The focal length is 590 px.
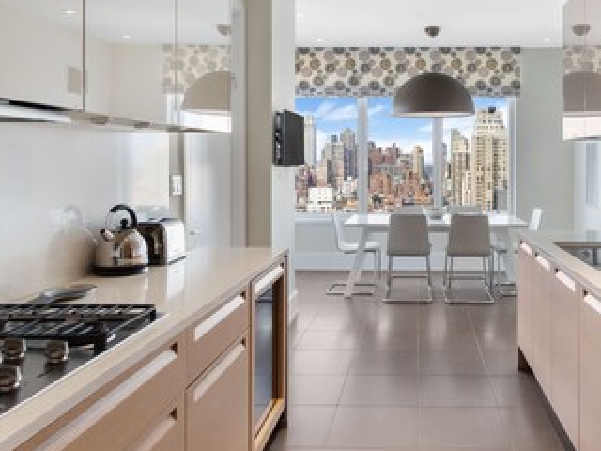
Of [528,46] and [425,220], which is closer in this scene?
[425,220]

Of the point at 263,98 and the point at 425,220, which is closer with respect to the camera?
the point at 263,98

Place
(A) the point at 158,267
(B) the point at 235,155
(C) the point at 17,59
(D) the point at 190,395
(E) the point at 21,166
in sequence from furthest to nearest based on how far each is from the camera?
(B) the point at 235,155 > (A) the point at 158,267 > (E) the point at 21,166 > (D) the point at 190,395 > (C) the point at 17,59

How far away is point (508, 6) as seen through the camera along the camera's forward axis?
4.94 meters

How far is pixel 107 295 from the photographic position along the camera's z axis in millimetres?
2126

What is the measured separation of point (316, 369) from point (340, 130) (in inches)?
164

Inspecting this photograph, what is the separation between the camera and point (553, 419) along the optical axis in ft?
9.40

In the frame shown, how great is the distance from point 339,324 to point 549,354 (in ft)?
7.73

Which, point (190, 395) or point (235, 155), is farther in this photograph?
point (235, 155)

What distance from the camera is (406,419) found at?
3045 millimetres

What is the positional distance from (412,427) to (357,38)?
4754mm

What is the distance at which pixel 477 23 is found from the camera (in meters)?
5.62

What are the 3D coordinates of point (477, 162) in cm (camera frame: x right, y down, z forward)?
(224, -79, 707)

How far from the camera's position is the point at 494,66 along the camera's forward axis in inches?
265

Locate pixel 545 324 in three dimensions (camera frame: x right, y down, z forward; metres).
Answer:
(1.23, 0.50, 2.81)

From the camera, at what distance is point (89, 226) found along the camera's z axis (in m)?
2.56

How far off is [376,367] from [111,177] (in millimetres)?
2047

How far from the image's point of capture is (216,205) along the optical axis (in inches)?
159

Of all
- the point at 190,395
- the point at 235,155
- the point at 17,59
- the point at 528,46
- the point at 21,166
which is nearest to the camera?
the point at 17,59

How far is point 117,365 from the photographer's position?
137 cm

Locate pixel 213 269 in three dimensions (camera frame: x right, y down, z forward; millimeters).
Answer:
(-331, 170, 2514)

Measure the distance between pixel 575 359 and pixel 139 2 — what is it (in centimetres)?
210

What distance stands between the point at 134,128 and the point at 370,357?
2220 mm
